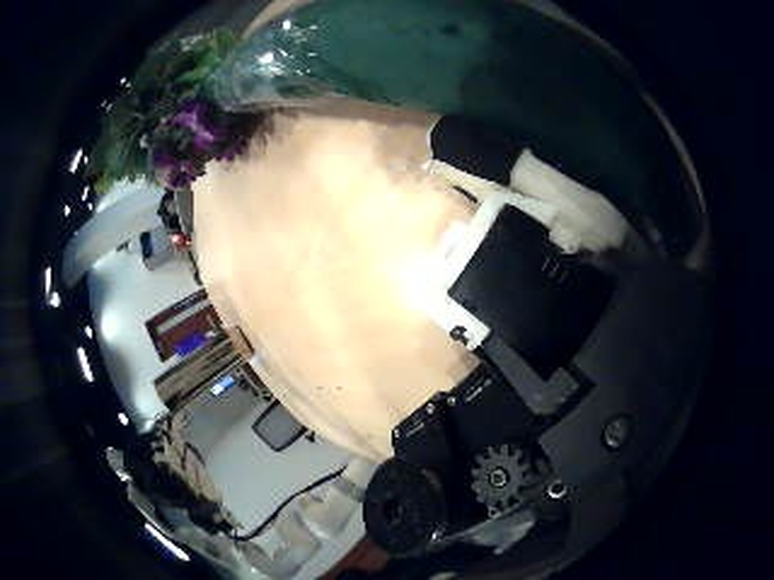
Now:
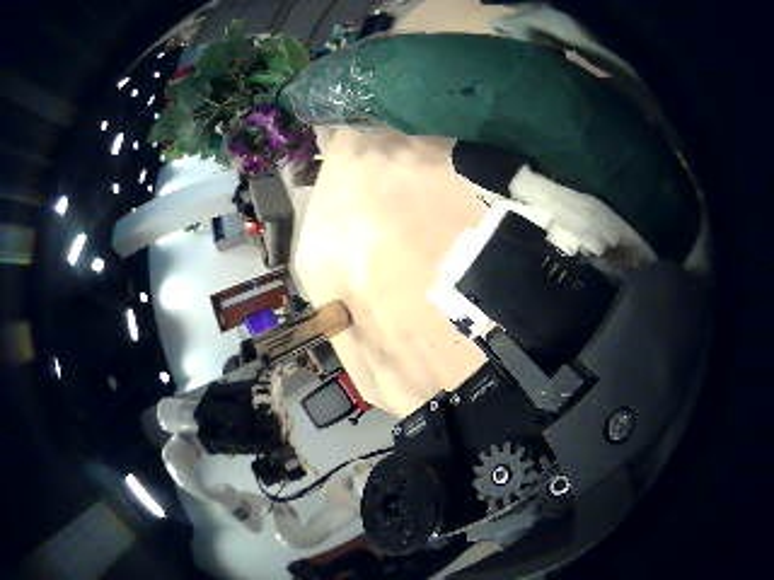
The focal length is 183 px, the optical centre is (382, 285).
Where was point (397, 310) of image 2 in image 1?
[277, 342]
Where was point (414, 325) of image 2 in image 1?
[294, 360]
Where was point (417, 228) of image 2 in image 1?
[254, 241]
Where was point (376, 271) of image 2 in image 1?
[248, 295]
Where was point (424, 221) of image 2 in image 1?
[256, 230]
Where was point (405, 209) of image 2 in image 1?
[242, 216]
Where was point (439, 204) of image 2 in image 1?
[261, 203]
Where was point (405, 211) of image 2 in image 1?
[243, 219]
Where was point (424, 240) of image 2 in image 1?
[262, 257]
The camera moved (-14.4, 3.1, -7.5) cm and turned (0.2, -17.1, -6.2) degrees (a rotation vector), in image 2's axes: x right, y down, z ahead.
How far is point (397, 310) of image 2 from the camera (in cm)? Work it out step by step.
Same point in image 1: (277, 342)
Lens distortion: too large to triangulate
Depth: about 42.4 cm
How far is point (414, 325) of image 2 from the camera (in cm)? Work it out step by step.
Same point in image 1: (294, 360)
Lens distortion: too large to triangulate
Depth: about 39.0 cm
